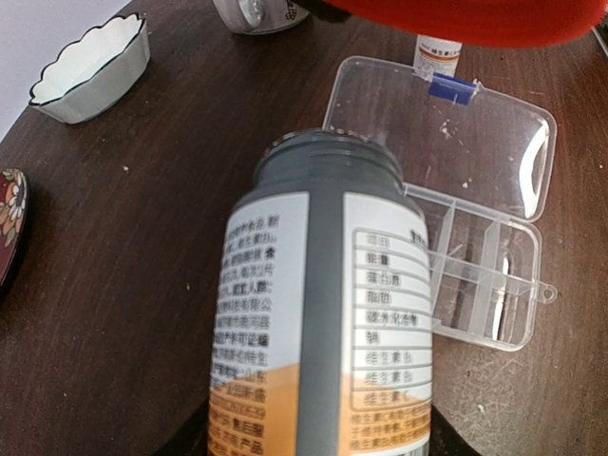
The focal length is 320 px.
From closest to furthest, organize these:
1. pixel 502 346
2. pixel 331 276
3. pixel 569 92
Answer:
pixel 331 276, pixel 502 346, pixel 569 92

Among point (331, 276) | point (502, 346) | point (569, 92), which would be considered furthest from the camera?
point (569, 92)

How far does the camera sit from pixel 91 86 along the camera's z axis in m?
0.205

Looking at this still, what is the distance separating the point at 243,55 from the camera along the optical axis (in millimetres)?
245

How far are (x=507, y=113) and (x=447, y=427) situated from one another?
0.192 meters

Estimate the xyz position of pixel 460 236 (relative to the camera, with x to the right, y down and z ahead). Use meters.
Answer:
(0.079, -0.001, 0.158)

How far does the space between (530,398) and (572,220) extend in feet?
0.361

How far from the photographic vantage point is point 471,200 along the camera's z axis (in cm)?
16.6

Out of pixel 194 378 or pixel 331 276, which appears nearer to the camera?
pixel 331 276

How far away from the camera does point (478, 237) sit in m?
0.157

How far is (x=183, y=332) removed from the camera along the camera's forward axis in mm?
152

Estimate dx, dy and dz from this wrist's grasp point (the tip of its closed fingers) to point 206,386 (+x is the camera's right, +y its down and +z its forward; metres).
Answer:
(-0.053, 0.020, 0.047)

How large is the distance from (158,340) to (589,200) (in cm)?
27.9

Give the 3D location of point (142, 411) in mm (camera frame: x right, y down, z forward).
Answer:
(-90, 92, 136)

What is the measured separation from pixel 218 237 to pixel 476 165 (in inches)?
6.25

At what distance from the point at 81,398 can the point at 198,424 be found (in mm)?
138

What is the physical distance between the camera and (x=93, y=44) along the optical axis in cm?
25.7

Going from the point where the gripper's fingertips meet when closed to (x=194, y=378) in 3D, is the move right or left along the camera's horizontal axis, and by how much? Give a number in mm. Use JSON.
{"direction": "left", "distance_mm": 60}

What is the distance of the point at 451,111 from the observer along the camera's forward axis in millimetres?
195

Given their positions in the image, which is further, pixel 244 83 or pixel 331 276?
pixel 244 83

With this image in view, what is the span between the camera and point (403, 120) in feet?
0.639

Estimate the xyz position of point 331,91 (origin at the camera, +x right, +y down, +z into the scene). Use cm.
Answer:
(1.3, -10.4, 21.3)

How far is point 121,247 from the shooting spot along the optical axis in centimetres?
17.8

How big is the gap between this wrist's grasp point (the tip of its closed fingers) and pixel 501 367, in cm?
9.8

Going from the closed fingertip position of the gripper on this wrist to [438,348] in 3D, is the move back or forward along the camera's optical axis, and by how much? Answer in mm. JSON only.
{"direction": "forward", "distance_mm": 45}

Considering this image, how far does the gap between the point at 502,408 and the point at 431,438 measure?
94mm

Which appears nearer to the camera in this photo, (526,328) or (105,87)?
(526,328)
